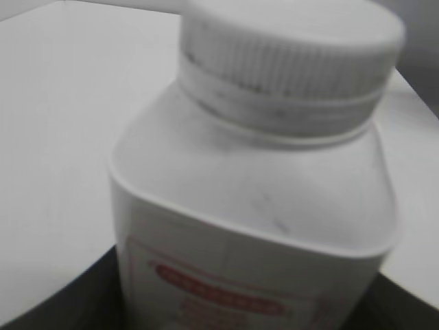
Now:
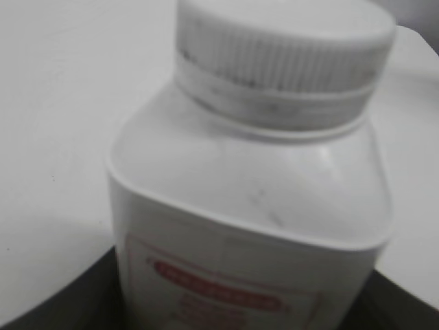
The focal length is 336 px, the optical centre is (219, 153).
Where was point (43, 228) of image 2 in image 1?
[45, 256]
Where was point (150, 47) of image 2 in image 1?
[128, 80]
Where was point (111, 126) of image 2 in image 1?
[97, 158]
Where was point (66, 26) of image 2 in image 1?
[48, 66]
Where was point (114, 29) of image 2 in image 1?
[94, 65]
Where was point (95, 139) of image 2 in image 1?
[84, 172]
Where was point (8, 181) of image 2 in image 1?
[10, 217]
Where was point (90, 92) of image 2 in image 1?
[76, 128]
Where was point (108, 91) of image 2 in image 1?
[92, 125]
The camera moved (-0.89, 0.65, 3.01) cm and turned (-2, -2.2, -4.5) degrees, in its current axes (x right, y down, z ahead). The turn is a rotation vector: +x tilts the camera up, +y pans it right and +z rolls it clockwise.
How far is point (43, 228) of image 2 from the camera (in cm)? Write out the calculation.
In image 1: (45, 256)
Lens distortion: small
With the camera's turn undone = (45, 256) rotated by (2, 2.2, 4.5) degrees = (56, 228)
Parallax in x = 56 - 43 = 13 px
Pixels from centre = 56 - 219 = -163 px
Depth = (focal length * move right - pixels from centre * move ahead) / parallax = (336 * (-0.89) - (-163) * 3.01) / 13 = (-299.04 - (-490.63)) / 13 = 191.59 / 13 = 14.7 cm
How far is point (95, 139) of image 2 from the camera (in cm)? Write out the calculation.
In image 1: (84, 172)
Lens distortion: small
With the camera's turn undone = (84, 172) rotated by (2, 2.2, 4.5) degrees = (98, 150)
Parallax in y = 150 - 139 = 11 px
Pixels from centre = 150 - 153 = -3 px
Depth = (focal length * move down - pixels from centre * move ahead) / parallax = (336 * 0.65 - (-3) * 3.01) / 11 = (218.4 - (-9.03)) / 11 = 227.43 / 11 = 20.7 cm
